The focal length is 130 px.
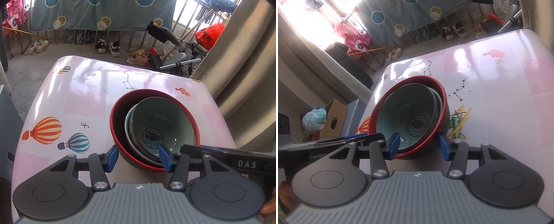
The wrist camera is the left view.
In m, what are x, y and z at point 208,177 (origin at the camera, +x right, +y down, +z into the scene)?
(0.040, 0.035, 0.060)

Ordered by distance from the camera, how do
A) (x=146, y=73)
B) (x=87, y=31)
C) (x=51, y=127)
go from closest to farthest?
1. (x=51, y=127)
2. (x=146, y=73)
3. (x=87, y=31)

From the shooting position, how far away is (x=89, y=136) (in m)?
0.24

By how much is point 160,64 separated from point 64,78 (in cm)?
81.6

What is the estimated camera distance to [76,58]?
375 mm

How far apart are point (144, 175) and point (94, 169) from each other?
17.2 cm

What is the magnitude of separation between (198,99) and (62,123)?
1.438ft

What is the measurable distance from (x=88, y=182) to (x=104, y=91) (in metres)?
0.22

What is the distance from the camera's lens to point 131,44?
1.50 metres

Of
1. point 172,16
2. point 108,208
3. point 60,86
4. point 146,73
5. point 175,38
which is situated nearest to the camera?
point 108,208

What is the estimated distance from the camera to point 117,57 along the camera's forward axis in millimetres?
1381

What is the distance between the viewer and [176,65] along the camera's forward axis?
0.86 metres

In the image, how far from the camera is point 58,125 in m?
0.23

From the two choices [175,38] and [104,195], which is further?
[175,38]

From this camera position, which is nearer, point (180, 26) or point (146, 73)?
point (146, 73)

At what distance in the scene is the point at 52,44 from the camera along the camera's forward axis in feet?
4.06

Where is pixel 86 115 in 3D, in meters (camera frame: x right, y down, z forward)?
(-0.113, -0.004, 0.264)

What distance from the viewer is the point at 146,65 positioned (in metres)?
1.40

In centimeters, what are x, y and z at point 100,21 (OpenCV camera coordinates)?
(-44.0, -112.2, 114.6)

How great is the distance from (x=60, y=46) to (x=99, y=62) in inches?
55.55

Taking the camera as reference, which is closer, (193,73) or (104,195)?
(104,195)

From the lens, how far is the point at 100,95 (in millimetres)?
308

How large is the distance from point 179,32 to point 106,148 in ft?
5.63
